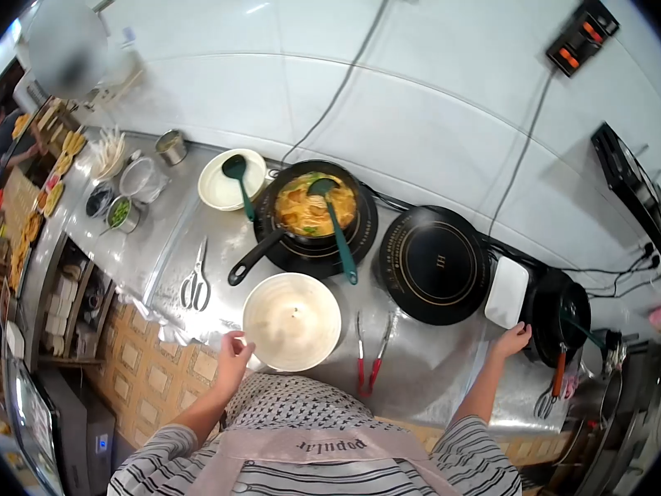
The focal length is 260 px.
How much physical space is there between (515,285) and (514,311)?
0.279ft

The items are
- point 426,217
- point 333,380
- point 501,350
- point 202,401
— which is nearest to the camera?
point 202,401

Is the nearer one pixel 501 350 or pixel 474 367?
pixel 501 350

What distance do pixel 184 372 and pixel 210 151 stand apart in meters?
1.295

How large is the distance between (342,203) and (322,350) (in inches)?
13.91

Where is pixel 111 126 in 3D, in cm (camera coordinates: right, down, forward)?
(-104.6, -57.8, 76.0)

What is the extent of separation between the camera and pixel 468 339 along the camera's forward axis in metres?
0.626

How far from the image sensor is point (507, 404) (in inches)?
21.59

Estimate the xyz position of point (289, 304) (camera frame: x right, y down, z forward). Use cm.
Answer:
(-10.2, 14.1, 62.4)

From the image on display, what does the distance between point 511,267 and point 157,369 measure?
193.6cm

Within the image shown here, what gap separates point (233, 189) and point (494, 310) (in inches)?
34.89

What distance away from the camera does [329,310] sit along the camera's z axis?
1.859 feet

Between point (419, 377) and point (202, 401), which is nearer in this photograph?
point (202, 401)

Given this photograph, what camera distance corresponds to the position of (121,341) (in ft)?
4.159

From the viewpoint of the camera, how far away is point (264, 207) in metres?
0.655

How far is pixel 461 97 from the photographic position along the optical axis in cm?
35.6

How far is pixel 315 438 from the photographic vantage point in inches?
9.03

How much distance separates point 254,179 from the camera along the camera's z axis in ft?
2.425

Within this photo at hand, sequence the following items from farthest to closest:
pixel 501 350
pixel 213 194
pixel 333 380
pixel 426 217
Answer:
pixel 213 194 > pixel 426 217 > pixel 333 380 > pixel 501 350

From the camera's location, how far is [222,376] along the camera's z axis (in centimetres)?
37.6

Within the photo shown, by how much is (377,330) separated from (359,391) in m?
0.172

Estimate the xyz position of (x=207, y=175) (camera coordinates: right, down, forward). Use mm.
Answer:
(-384, -227, 709)

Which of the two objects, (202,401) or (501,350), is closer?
(202,401)
